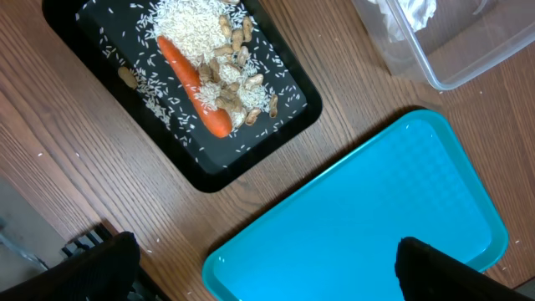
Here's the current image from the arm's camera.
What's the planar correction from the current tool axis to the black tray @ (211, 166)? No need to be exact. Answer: Left by 8cm; down by 11cm.
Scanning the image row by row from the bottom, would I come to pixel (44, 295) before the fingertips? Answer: Yes.
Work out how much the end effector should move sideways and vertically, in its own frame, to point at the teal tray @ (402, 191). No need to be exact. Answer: Right by 20cm; down by 16cm.
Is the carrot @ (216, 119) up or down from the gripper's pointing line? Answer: Down.
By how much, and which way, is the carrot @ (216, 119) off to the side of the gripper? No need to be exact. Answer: Left by 6cm.
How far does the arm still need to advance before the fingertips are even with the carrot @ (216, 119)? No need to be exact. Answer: Around 24cm.
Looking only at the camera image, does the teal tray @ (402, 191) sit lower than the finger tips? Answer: No.
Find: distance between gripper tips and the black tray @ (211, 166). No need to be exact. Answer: Around 28cm.
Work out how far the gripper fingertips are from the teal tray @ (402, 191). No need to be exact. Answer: Around 36cm.
